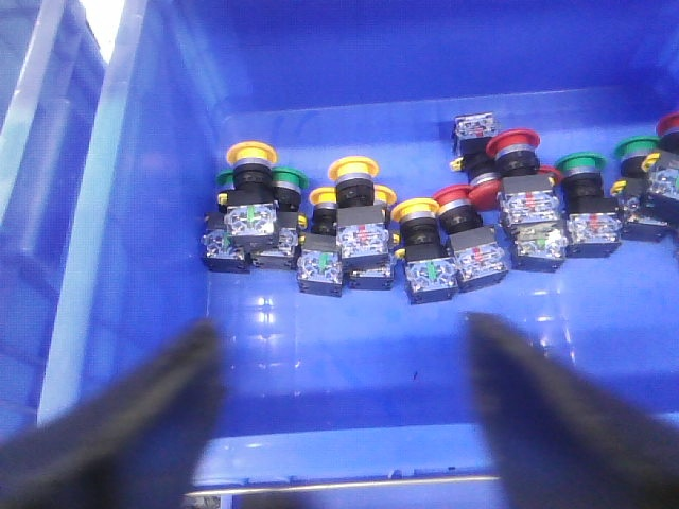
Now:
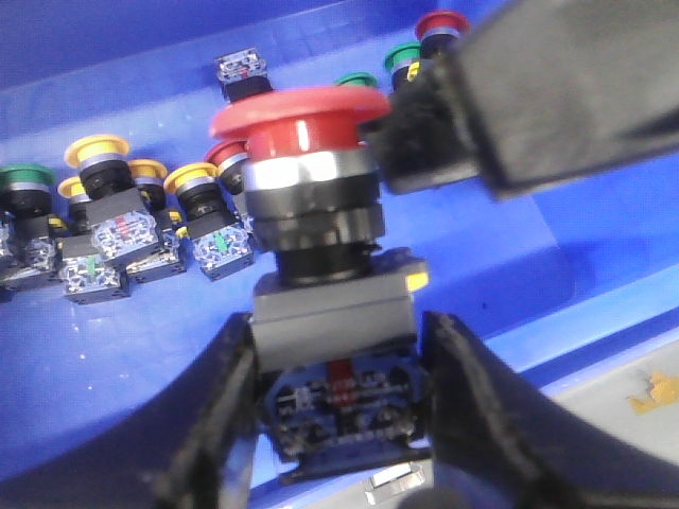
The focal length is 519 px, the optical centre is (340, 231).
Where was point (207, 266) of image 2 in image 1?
[415, 288]
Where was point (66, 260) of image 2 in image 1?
[305, 251]
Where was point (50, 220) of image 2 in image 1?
[299, 216]
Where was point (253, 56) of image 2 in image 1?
[490, 120]
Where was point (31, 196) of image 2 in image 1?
[289, 195]
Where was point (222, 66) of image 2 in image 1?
[461, 124]
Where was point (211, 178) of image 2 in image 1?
[433, 214]
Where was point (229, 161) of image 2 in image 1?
[453, 204]
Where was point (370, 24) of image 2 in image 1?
[602, 114]
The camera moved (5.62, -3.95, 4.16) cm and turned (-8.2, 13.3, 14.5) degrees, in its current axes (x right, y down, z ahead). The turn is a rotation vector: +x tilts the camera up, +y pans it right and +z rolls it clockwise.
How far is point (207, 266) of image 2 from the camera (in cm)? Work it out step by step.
Match in image 1: (415, 288)
Lens distortion: small
With the camera's turn undone = (415, 288) rotated by (8.2, -13.3, -14.5) degrees = (297, 209)
Shift in x = 297 - 207 = 90 px
Pixels from centre = 297 - 340 = -43 px
Depth = (focal length · move right - pixels from centre · move ahead) / shift = (519 · 5.62 - (-43) · 4.16) / 90 = (2916.78 - (-178.88)) / 90 = 3095.66 / 90 = 34.4 cm
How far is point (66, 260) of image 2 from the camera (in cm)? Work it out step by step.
Match in image 1: (305, 251)
Lens distortion: small
With the camera's turn undone = (305, 251) rotated by (8.2, -13.3, -14.5) degrees = (177, 201)
Shift in x = 177 - 66 = 111 px
Pixels from centre = 177 - 340 = -163 px
Depth = (focal length · move right - pixels from centre · move ahead) / shift = (519 · 5.62 - (-163) · 4.16) / 111 = (2916.78 - (-678.08)) / 111 = 3594.86 / 111 = 32.4 cm
